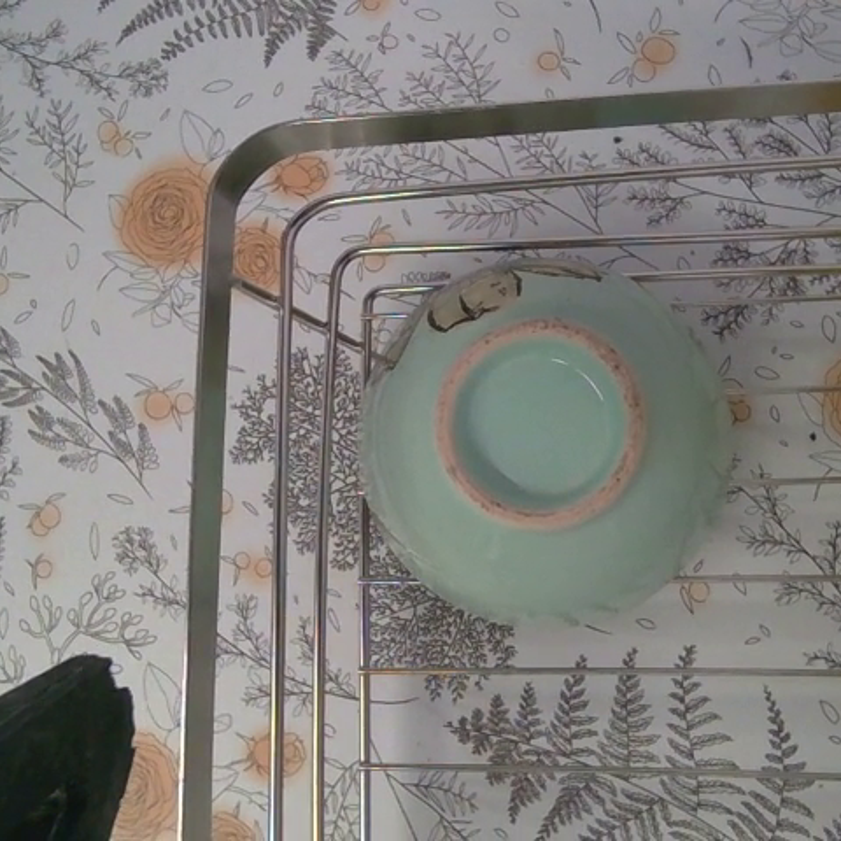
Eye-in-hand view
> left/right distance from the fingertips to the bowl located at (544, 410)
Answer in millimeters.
13 mm to the right
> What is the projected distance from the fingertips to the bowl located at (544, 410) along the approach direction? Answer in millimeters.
102 mm
